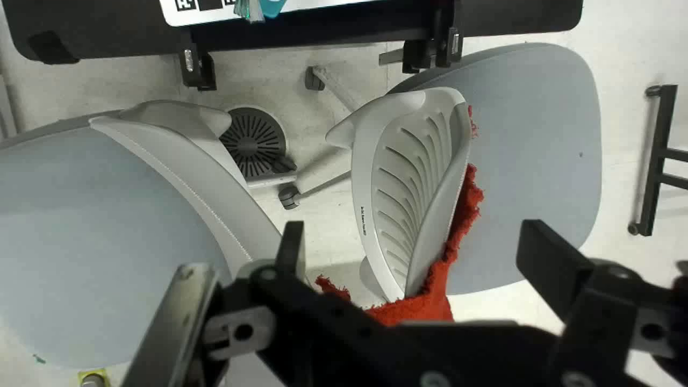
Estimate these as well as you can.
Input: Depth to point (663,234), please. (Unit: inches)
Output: 62.5 inches.
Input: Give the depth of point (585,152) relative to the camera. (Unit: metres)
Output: 0.789 metres.
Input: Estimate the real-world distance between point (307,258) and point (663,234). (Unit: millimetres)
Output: 1432 millimetres.
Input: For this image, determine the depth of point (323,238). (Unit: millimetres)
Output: 1323 millimetres.
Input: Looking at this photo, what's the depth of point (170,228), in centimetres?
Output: 75.0 centimetres.
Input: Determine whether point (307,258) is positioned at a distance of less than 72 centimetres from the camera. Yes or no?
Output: No.
